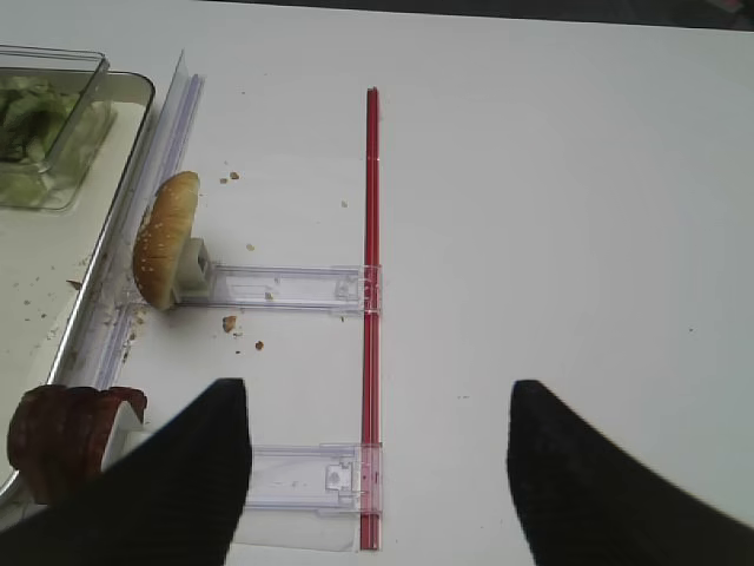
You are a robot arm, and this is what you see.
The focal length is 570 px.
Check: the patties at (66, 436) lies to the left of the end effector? Yes.
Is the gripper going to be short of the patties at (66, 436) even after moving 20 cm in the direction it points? No.
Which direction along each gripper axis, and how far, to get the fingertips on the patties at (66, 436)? 14.8 cm left / 10.2 cm down / 12.8 cm forward.
